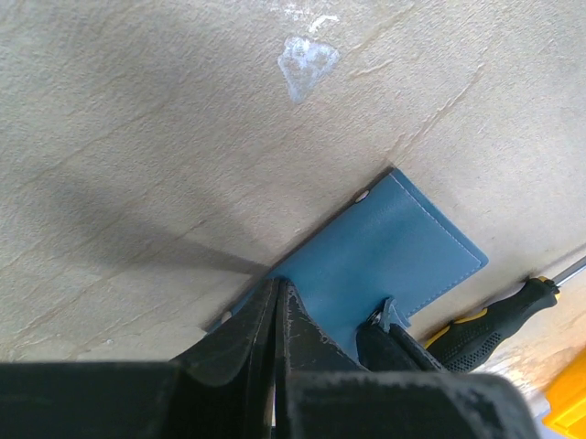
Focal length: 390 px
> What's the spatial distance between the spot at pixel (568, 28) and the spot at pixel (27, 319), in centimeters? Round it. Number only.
20
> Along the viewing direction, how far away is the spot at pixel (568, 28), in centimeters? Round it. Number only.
13
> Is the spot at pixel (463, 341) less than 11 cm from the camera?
No.
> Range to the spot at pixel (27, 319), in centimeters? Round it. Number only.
13
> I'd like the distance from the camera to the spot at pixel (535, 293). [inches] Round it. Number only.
9
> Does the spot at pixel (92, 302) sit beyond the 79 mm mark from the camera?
Yes.
